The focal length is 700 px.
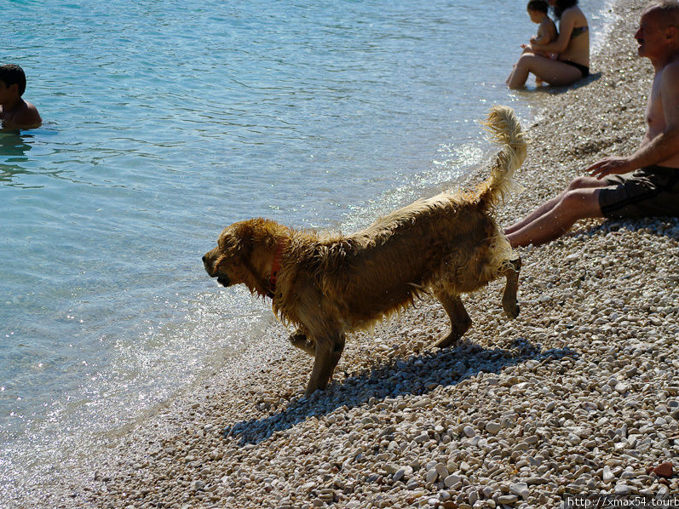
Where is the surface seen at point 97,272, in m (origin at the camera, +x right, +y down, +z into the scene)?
(-2.50, 0.19, 7.22)

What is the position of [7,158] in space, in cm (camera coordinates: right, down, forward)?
(-492, -142, 1033)

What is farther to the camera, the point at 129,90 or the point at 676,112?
the point at 129,90

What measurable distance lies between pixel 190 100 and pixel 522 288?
9721 mm

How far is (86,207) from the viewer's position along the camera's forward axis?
28.9 feet

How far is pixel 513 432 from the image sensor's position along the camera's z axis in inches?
139

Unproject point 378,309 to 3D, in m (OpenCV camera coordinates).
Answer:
(0.27, 0.38, 4.89)

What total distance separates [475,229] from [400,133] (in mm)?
7597

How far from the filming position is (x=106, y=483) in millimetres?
4494

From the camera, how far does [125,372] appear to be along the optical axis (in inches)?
227

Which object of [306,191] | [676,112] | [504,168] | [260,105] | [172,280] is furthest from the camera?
[260,105]

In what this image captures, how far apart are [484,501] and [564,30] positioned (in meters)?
13.4

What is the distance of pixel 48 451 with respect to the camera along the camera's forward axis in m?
4.92

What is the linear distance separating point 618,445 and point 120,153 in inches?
357

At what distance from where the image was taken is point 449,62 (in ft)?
56.2

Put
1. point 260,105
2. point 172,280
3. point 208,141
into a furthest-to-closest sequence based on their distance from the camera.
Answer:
1. point 260,105
2. point 208,141
3. point 172,280

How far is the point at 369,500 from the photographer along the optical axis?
10.9 feet

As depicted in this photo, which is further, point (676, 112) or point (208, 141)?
point (208, 141)

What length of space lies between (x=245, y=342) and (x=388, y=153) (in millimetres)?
5656

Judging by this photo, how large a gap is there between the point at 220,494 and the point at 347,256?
174cm

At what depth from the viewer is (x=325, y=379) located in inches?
189

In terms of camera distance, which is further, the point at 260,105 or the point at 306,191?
the point at 260,105

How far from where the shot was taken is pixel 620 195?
614 centimetres
